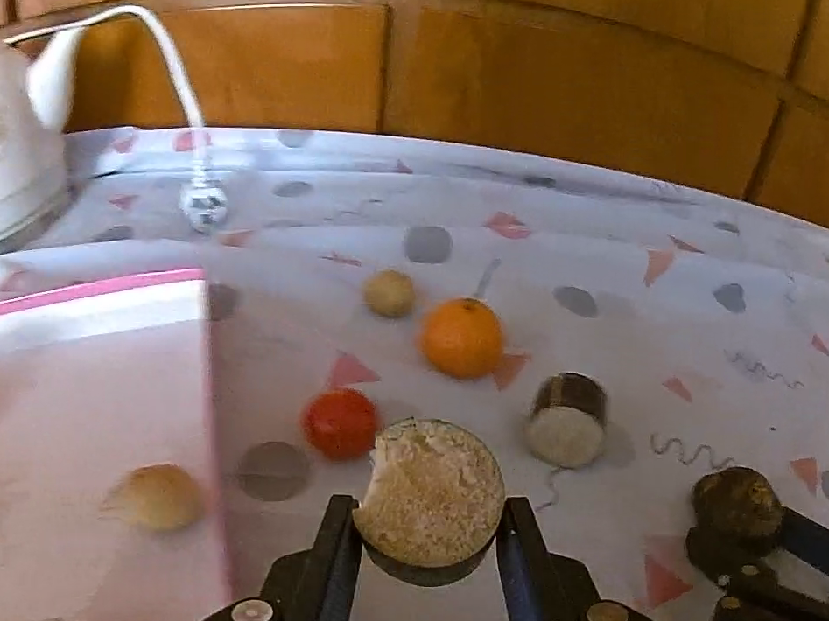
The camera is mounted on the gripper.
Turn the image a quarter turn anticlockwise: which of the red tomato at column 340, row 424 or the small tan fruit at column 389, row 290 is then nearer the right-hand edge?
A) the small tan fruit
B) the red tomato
B) the red tomato
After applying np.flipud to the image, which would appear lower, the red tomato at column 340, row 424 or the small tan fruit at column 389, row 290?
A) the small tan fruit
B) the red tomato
A) the small tan fruit
